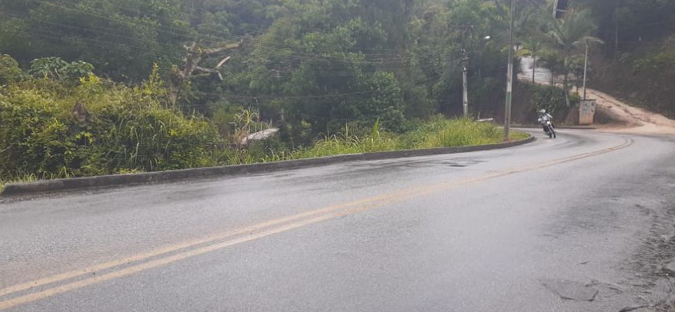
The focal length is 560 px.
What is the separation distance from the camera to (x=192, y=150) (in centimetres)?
1195

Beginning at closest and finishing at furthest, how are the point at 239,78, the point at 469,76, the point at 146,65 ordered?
the point at 146,65 → the point at 239,78 → the point at 469,76

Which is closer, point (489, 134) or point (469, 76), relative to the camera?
point (489, 134)

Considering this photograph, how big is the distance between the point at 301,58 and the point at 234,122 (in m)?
29.8

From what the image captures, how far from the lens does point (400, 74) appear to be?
167 ft

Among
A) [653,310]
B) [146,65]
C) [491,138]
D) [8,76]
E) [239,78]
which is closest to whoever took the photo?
[653,310]

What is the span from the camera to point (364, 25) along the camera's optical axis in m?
46.4

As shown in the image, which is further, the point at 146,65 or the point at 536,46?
the point at 536,46

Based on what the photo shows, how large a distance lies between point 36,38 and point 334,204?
35.5 m

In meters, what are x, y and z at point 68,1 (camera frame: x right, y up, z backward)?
(-18.20, 10.47, -38.01)

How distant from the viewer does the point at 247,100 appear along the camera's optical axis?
1818 inches

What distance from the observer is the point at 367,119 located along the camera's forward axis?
42715 mm

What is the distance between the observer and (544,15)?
2230 inches

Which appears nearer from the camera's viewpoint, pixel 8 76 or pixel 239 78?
pixel 8 76

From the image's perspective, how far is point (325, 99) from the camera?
1777 inches

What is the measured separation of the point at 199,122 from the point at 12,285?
8.74 m

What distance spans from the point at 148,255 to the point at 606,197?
7.12m

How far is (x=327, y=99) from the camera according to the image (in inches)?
1771

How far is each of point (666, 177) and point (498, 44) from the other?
165ft

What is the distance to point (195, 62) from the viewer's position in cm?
3785

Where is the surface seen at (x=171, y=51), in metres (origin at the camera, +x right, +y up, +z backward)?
(-12.16, 7.68, -41.04)

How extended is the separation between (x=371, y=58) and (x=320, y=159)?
1354 inches

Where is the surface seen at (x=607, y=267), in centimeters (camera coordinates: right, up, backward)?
(253, -104, -513)
